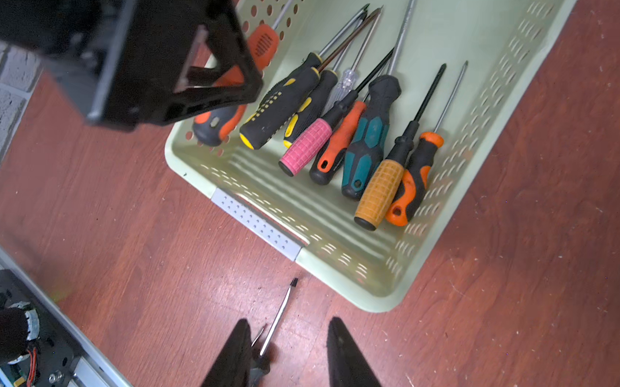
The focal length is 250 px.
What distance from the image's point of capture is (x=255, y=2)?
0.737ft

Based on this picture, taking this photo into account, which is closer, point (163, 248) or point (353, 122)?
point (353, 122)

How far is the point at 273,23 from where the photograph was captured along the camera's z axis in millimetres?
253

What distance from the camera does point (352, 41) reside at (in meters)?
0.265

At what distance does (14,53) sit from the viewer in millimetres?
433

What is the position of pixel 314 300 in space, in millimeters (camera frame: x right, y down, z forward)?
(4, 96, 238)

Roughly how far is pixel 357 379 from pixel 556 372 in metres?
0.227

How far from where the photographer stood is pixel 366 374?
6.8 centimetres

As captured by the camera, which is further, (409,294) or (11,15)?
(409,294)

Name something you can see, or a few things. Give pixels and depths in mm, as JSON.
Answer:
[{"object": "bin", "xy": [331, 271], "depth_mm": 157}]

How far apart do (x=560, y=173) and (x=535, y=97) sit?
63mm

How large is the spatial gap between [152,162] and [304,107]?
212 millimetres

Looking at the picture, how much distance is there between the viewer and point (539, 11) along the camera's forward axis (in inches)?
7.19

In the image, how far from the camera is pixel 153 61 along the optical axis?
0.285 feet

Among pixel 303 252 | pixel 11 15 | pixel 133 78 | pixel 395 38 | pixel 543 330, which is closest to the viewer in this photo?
pixel 11 15

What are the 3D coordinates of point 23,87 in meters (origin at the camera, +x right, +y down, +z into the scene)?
(-0.534, -0.184, 0.423)

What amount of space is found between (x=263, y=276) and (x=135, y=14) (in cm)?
22.3

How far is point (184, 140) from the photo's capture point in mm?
217
